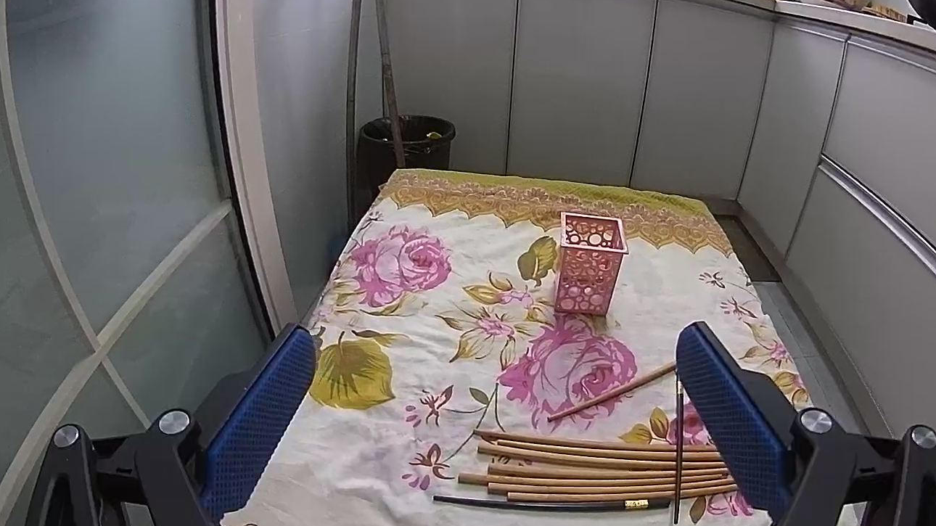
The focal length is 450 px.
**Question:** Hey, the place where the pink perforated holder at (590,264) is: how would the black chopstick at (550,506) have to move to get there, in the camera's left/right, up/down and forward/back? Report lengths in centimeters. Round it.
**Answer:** Right by 6 cm / up by 18 cm / forward by 20 cm

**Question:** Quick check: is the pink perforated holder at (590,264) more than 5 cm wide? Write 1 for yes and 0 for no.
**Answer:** 1

